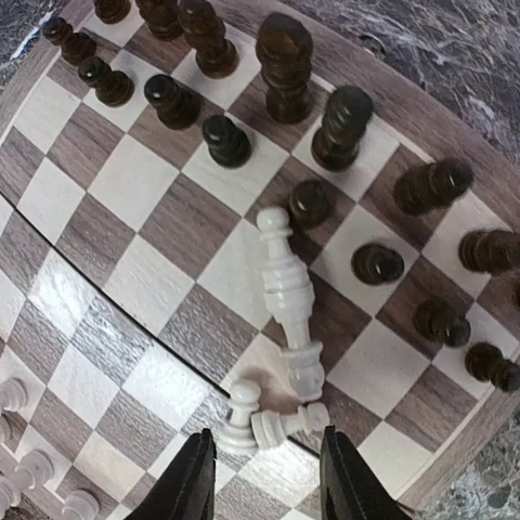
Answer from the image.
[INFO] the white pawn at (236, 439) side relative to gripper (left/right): left
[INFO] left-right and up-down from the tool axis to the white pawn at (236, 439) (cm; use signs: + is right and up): (-1.1, -2.6)
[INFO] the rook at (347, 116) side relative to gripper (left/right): right
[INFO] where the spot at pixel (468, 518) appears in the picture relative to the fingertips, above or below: below
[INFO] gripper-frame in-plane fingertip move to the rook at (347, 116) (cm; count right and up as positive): (2.0, 8.2)
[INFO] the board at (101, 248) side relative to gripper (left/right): left
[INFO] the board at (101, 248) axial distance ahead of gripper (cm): 6.8
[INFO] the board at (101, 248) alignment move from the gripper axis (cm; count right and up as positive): (-6.8, 3.1)
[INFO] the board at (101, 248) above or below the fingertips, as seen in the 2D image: above
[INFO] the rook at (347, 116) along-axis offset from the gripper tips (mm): 33
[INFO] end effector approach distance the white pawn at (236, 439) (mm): 23
